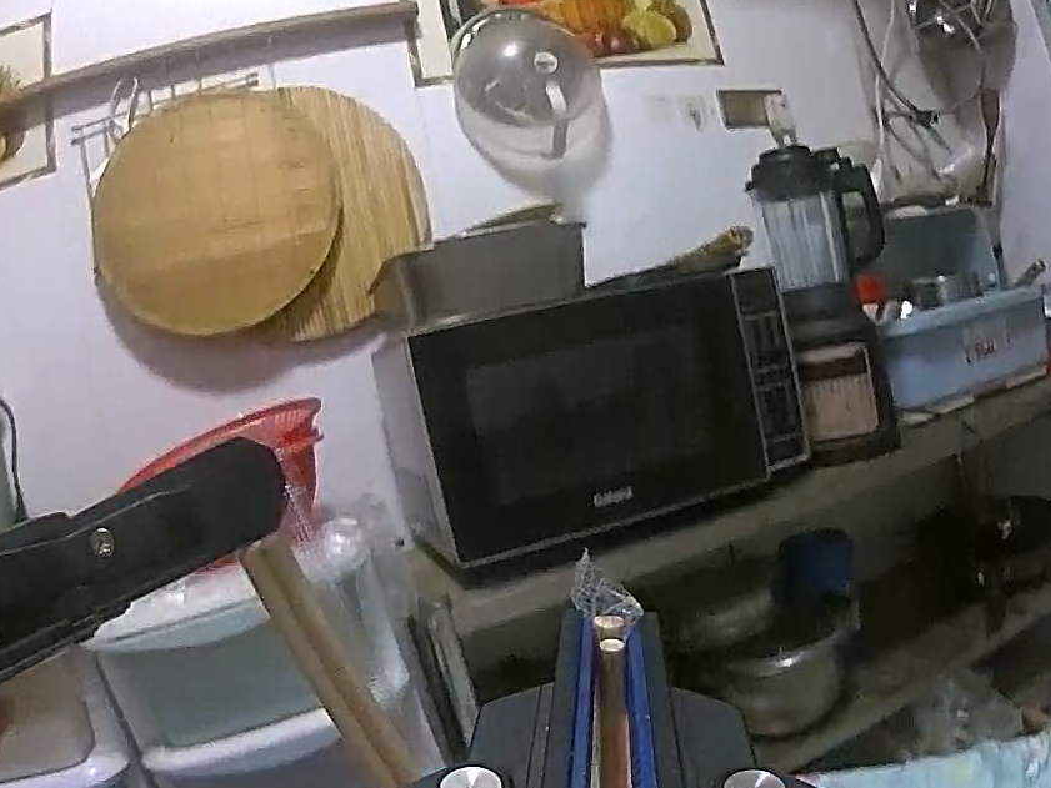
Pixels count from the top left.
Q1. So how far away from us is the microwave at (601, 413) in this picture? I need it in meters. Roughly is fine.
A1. 0.85

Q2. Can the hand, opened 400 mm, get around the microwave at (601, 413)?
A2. Yes.

